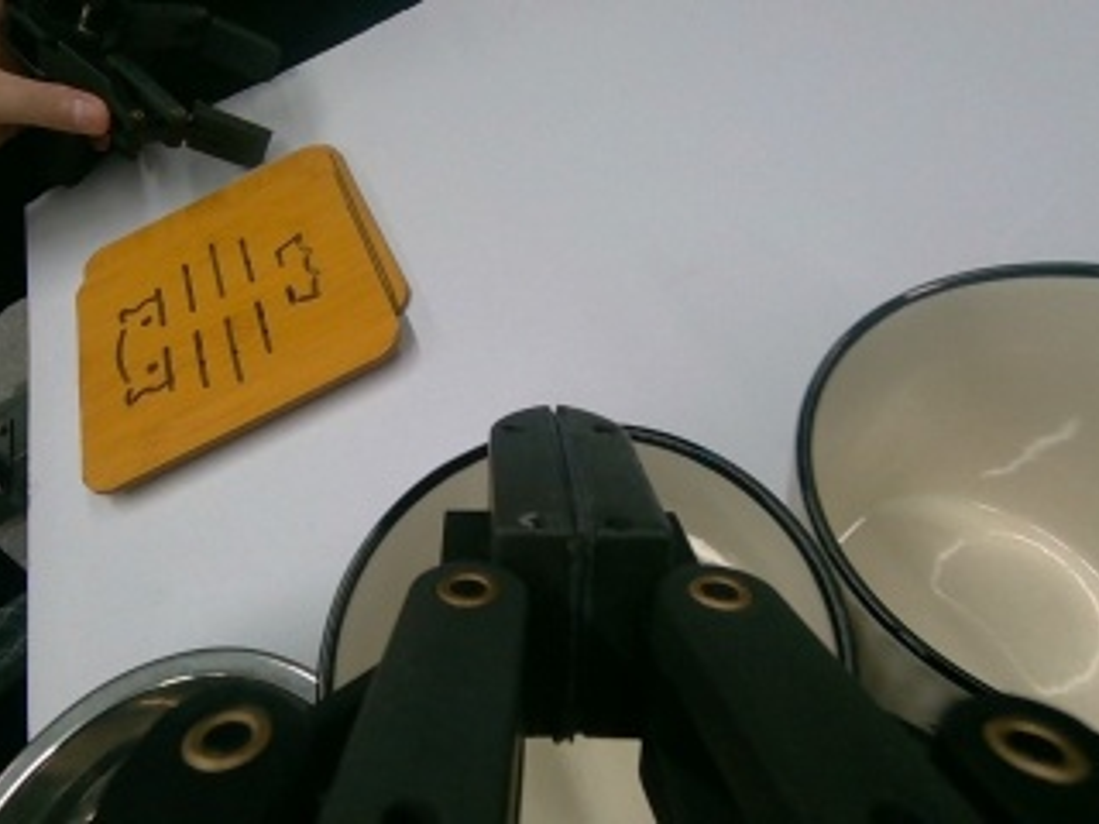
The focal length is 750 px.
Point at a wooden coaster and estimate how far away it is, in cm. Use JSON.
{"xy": [242, 300], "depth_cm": 33.4}
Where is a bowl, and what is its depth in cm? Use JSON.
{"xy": [582, 774], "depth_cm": 19.4}
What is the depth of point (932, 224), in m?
0.264
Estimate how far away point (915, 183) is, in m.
0.276
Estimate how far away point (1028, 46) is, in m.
0.301
